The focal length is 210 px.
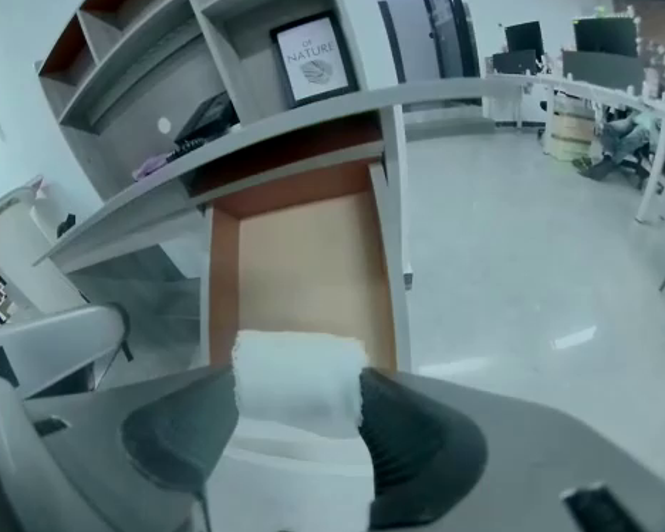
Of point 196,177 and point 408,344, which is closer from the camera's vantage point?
point 408,344

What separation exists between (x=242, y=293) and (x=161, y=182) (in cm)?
16.1

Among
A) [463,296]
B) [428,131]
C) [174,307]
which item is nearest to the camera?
[174,307]

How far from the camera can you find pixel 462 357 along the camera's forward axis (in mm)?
914

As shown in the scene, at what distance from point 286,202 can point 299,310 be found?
13.3 centimetres

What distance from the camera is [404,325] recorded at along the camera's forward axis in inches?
6.62

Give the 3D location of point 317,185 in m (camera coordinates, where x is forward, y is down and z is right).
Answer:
(0.222, -0.088, -0.015)

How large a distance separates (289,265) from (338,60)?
45.7 centimetres

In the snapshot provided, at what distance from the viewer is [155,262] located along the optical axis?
674mm

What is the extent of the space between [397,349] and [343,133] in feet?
0.627

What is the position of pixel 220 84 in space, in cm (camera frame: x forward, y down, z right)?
(39.1, -47.2, -27.2)

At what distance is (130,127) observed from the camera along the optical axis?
0.416 metres

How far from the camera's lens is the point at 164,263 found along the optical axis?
28.22 inches

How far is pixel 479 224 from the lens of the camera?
1123mm

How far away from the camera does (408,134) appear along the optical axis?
2.537 meters

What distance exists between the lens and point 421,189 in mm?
1500

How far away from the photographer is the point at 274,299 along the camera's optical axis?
0.248 meters

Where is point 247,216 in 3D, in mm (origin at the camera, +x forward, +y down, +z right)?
(268, -67, -114)

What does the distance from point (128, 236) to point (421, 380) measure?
39.7cm

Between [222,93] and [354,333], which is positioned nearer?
[354,333]

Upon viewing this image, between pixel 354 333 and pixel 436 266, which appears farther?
pixel 436 266

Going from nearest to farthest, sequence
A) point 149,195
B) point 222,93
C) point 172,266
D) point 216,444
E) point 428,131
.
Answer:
point 216,444
point 149,195
point 222,93
point 172,266
point 428,131

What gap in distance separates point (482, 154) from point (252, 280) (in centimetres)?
257.0
